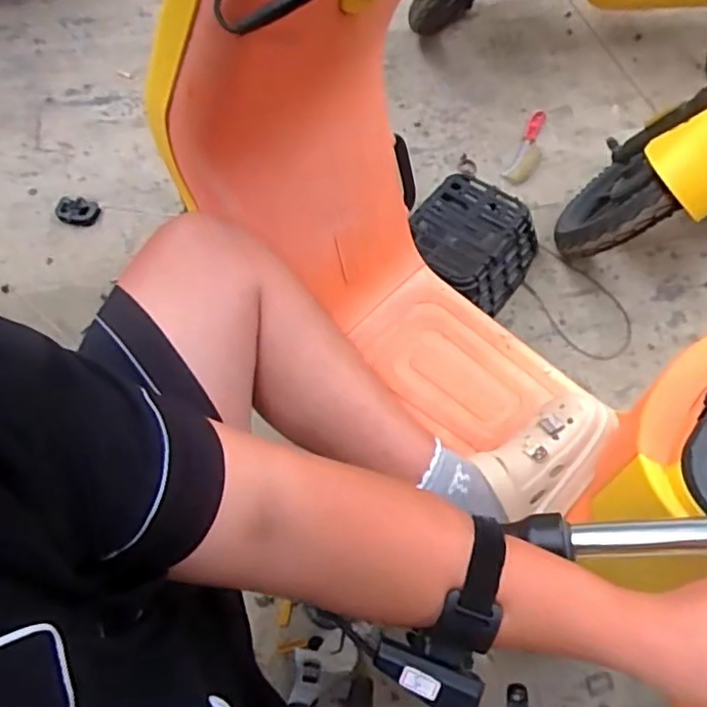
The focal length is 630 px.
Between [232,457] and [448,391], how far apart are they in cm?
55.5

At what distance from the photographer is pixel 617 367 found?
1237 mm

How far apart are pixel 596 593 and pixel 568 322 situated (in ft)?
3.156

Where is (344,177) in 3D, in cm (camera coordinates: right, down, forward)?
(-1.1, -21.2, 76.3)

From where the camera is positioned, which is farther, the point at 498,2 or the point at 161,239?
the point at 498,2

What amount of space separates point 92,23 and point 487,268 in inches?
45.93

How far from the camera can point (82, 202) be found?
1.310 metres

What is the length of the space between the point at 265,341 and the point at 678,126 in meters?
0.868

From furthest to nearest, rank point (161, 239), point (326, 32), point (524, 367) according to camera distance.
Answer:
point (524, 367)
point (161, 239)
point (326, 32)

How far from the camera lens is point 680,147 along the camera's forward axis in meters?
1.067

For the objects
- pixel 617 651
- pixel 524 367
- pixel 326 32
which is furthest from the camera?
pixel 524 367

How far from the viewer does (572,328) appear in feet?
4.179

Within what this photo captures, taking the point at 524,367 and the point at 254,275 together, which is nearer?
the point at 254,275

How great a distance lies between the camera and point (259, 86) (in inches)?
22.41

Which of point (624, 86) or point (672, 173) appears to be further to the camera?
point (624, 86)

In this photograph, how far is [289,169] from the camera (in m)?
0.702

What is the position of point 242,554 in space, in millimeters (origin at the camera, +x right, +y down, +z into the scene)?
(-66, 119, 374)

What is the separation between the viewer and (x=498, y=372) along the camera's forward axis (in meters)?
0.905

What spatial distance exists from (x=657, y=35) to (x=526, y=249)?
2.802 ft

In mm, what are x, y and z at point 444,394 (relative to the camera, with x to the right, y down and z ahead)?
(127, 58, 886)

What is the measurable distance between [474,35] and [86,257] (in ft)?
3.743

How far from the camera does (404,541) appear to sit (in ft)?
1.248

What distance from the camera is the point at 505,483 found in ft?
2.349
